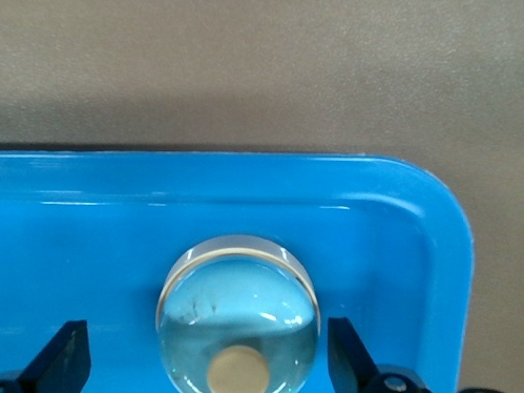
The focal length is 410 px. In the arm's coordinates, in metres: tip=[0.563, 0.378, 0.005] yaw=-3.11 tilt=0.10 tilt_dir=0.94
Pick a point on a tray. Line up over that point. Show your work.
Tray: at (18, 244)
Where the gripper would land: (207, 326)
Gap right in the image ~ -0.078 m
Gap up in the image ~ 0.033 m
Image right, in the arm's axes = (cos(yaw), sin(yaw)) = (cos(-3.11), sin(-3.11)) = (-1.000, -0.032)
Image up, in the arm's axes = (-sin(yaw), cos(yaw)) = (0.032, -1.000)
Move = gap right * image right + gap up * image up = -0.078 * (-1.000, -0.032) + 0.033 * (0.032, -1.000) = (0.079, -0.031) m
New position = tip + move = (0.563, 0.378) + (0.079, -0.031) = (0.642, 0.347) m
Distance to move = sqrt(0.079**2 + (-0.031)**2) = 0.085 m
Lined up already (within 0.02 m)? 0.085 >= 0.02, so no
